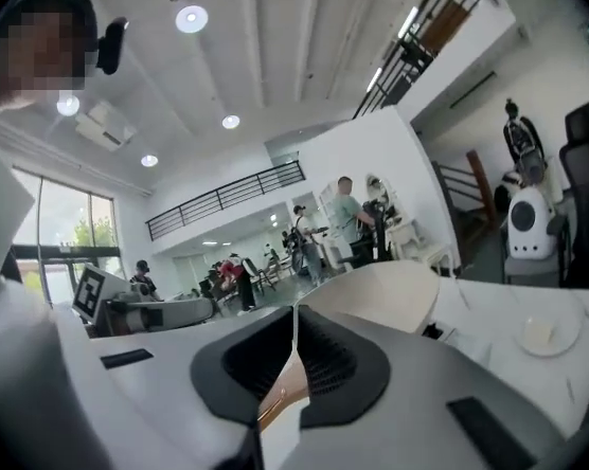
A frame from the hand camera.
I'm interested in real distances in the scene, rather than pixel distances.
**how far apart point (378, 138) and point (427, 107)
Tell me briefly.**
distance from point (378, 138) to point (427, 107) is roughly 1.64 metres

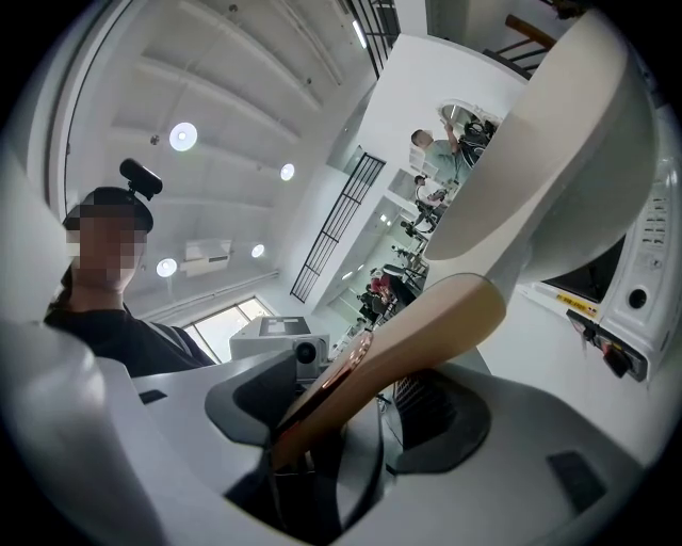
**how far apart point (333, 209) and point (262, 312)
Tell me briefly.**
distance from point (333, 209) to point (262, 312) is roughly 4.50 metres

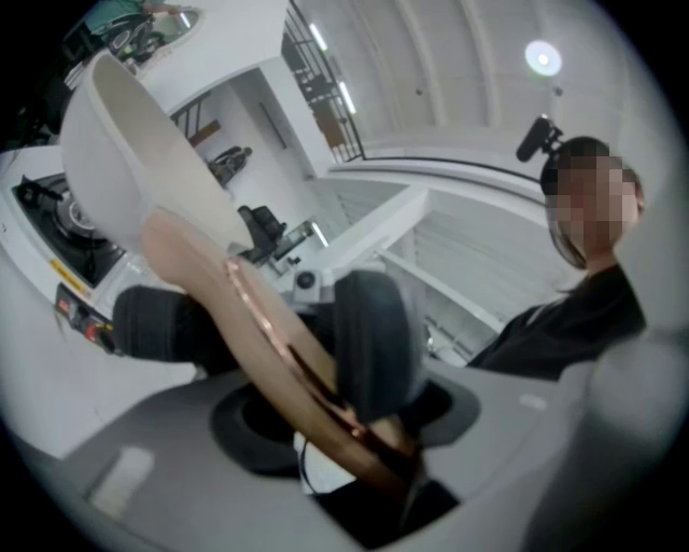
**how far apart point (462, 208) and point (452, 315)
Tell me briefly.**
distance from point (462, 208) to point (452, 315) is roughly 0.89 metres

